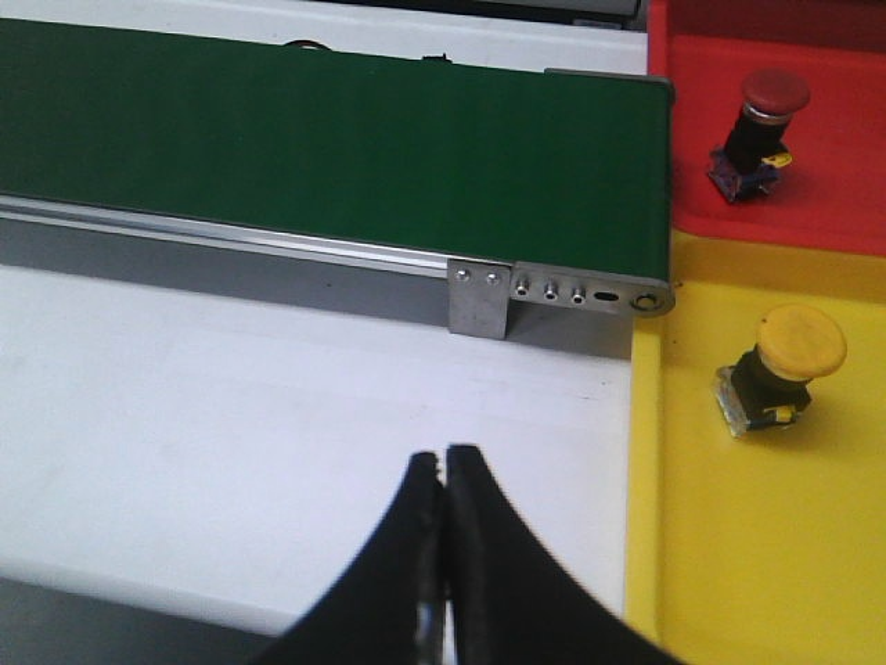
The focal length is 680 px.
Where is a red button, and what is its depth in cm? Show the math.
Location: (773, 90)
Opposite edges: (742, 91), (809, 91)
Span in the image = 809 - 742 = 67 px
True span ≈ 3.7 cm
Distance = focal length * true span / span in the image = 680 * 3.7 / 67 = 37.6 cm
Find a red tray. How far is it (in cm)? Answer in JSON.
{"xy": [825, 204], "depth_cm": 44.9}
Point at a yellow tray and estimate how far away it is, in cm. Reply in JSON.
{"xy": [757, 529], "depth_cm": 33.5}
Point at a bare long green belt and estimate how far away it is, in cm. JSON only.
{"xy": [518, 186], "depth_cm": 37.2}
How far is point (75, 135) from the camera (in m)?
0.401
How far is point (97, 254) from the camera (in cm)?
44.4
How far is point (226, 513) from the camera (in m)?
0.347
